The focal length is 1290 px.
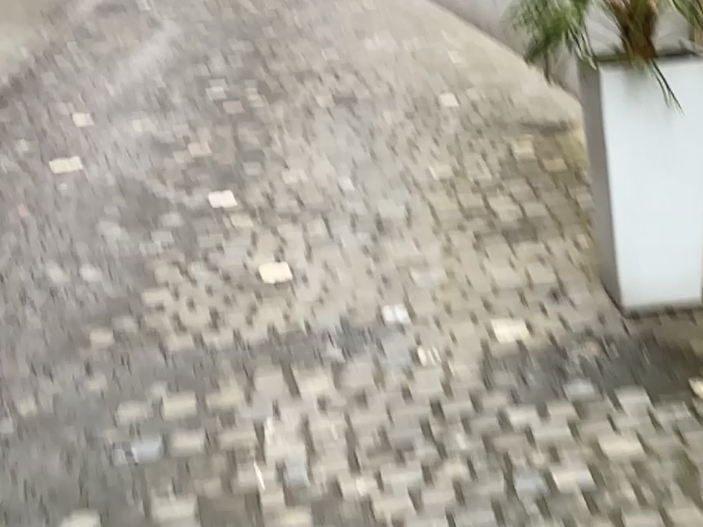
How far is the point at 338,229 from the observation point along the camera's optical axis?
4.37 meters

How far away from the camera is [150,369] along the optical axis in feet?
11.6

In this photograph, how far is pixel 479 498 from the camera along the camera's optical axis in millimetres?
2716

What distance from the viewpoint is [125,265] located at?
14.1ft

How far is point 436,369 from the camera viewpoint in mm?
3333

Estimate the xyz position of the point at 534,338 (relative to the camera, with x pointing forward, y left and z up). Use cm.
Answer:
(345, -49, -20)

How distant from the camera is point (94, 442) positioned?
315cm

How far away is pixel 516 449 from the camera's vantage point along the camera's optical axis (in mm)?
2896

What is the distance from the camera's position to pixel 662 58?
3.35 metres

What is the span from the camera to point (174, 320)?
3.83 meters
